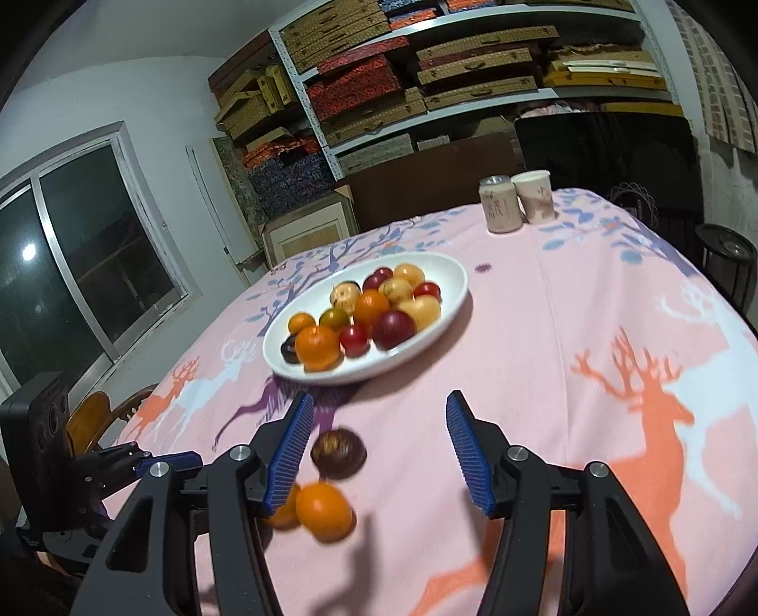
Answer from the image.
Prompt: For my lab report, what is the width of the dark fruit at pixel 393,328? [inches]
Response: 1.5 in

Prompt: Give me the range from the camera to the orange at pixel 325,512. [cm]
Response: 14.5 cm

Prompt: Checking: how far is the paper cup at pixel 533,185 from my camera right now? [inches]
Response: 15.3 in

